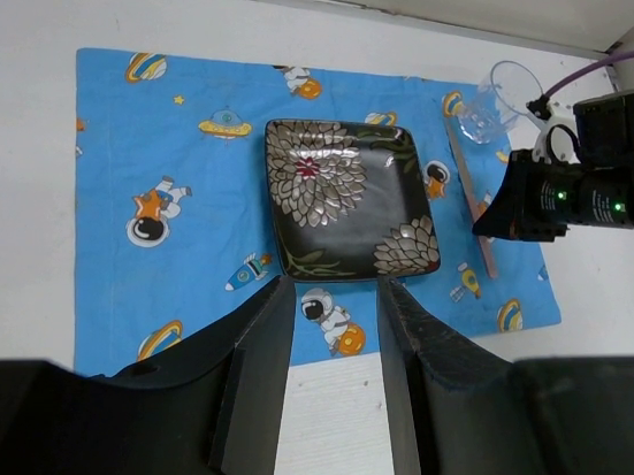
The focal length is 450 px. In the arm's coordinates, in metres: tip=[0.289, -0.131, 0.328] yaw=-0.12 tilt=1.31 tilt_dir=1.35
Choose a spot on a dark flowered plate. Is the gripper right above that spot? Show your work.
Dark flowered plate: pixel (345, 186)
Where the gripper would land: (227, 373)
Error right in the image ≈ 0.113 m
Error up in the image ≈ 0.210 m
Image right, in the arm's axes = (cos(yaw), sin(yaw)) = (cos(-0.12), sin(-0.12)) = (0.993, -0.120)
Image up, in the arm's axes = (-sin(yaw), cos(yaw)) = (0.120, 0.993)
Move = error right × image right + error up × image up = 0.113 × (0.993, -0.120) + 0.210 × (0.120, 0.993) = (0.137, 0.195) m
New position = tip + move = (0.289, -0.131) + (0.137, 0.195) = (0.426, 0.064) m
Length of the move = √(0.137² + 0.195²) = 0.238 m
Lined up (within 0.02 m)? 0.238 ≥ 0.02, so no
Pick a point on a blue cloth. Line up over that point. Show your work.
Blue cloth: pixel (172, 127)
Where the gripper would land: (227, 373)
Error right in the image ≈ -0.084 m
Error up in the image ≈ 0.252 m
Image right, in the arm's axes = (cos(yaw), sin(yaw)) = (cos(-0.12), sin(-0.12)) = (0.993, -0.120)
Image up, in the arm's axes = (-sin(yaw), cos(yaw)) = (0.120, 0.993)
Move = error right × image right + error up × image up = -0.084 × (0.993, -0.120) + 0.252 × (0.120, 0.993) = (-0.053, 0.260) m
New position = tip + move = (0.289, -0.131) + (-0.053, 0.260) = (0.236, 0.129) m
Length of the move = √((-0.053)² + 0.260²) = 0.265 m
Lined up before the move (within 0.02 m)? 0.265 ≥ 0.02, so no
